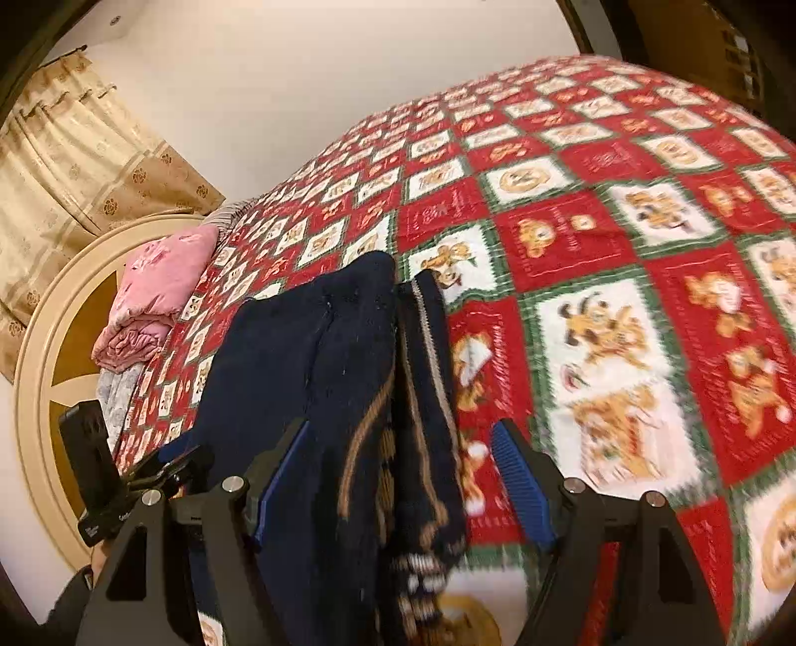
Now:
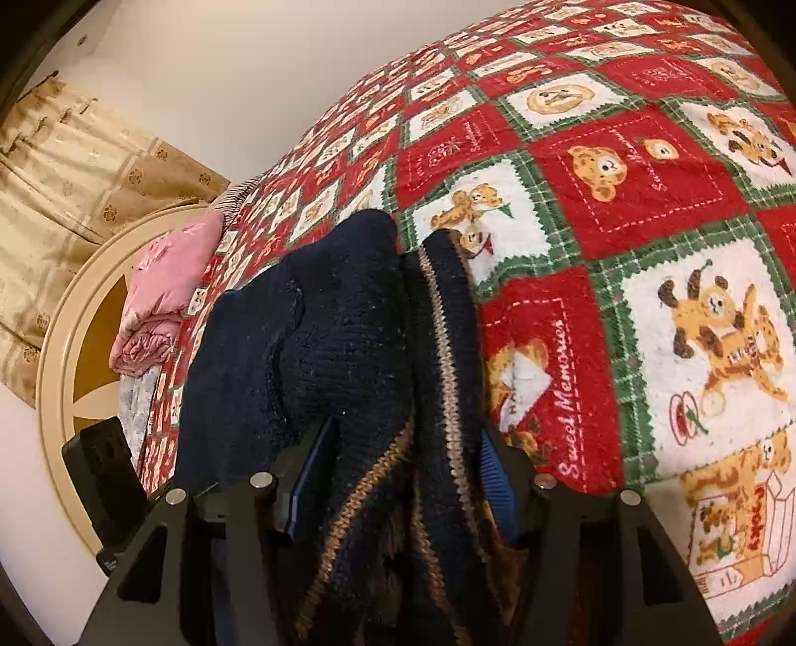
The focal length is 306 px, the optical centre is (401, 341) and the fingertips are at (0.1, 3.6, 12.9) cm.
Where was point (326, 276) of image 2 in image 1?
[357, 293]
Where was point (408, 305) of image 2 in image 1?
[402, 316]
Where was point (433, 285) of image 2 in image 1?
[421, 304]
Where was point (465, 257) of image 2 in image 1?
[441, 288]
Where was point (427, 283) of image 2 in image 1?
[416, 303]
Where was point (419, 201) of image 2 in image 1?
[414, 249]
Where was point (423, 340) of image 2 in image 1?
[416, 334]
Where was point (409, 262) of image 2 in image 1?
[404, 289]
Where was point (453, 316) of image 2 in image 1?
[434, 320]
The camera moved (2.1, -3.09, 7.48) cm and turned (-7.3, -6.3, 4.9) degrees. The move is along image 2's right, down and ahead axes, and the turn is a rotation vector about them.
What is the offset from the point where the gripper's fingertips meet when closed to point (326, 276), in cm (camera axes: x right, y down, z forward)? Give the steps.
In image 1: (357, 293)
Lens distortion: small
Without the rotation = (357, 293) rotated by (7.3, 6.3, -4.9) degrees = (385, 255)
Shift in x = 385 - 326 = 59 px
Pixels from centre = 385 - 401 = -16 px
Depth = (focal length * move right - pixels from centre * move ahead) / shift = (306 * 2.1 - (-16) * 7.48) / 59 = (642.6 - (-119.68)) / 59 = 762.28 / 59 = 12.9 cm
Right of the camera ~ -3.3 cm
Down from the camera ~ -2.9 cm
Offset = (right, down, depth) - fingertips = (-3.3, -2.9, 12.9) - (0.1, 3.6, 12.9) = (-3.4, -6.5, 0.0) cm
Between the fingers? no
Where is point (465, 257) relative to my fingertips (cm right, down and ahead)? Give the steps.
In image 1: (441, 288)
Lens distortion: too large to triangulate
Estimated depth ~ 13.3 cm
Right of the camera ~ 2.9 cm
Down from the camera ~ -3.8 cm
Offset = (right, down, depth) - fingertips = (2.9, -3.8, 13.3) - (0.1, 3.6, 12.9) = (2.8, -7.4, 0.4) cm
Between the fingers? no
